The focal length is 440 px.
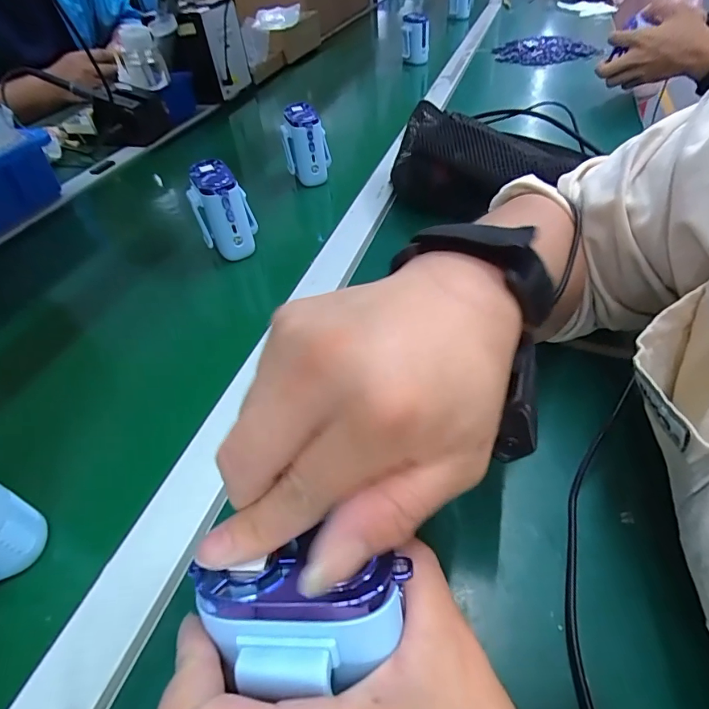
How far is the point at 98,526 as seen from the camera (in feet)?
1.56

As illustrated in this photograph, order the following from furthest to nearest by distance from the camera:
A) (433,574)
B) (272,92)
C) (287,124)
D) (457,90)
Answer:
(272,92) → (457,90) → (287,124) → (433,574)

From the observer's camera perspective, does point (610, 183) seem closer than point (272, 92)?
Yes

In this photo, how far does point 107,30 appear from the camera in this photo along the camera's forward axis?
1.17 meters

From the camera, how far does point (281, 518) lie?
0.461ft

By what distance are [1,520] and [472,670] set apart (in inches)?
9.74

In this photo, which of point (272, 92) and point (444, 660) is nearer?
point (444, 660)

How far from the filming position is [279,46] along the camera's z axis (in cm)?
103.0

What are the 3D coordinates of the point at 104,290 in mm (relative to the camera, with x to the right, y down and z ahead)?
(-358, -92, 630)

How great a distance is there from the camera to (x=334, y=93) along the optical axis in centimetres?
122.4

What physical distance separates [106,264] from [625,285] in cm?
65.9

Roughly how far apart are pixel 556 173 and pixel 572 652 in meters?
0.38

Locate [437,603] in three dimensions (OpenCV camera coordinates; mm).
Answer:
(28, 83, 146)

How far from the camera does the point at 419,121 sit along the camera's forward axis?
52.0 cm

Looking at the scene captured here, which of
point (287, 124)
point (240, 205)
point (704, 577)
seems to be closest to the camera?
point (704, 577)

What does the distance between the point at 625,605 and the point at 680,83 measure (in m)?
0.75

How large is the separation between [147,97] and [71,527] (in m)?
0.66

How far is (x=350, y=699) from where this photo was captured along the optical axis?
121mm

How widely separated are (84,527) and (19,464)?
0.09 metres

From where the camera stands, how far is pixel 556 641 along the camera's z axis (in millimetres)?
208

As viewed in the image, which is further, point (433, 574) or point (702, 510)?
point (702, 510)

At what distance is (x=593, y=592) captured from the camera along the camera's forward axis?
22.5cm

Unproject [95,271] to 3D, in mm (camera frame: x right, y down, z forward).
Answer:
(-373, -120, 632)
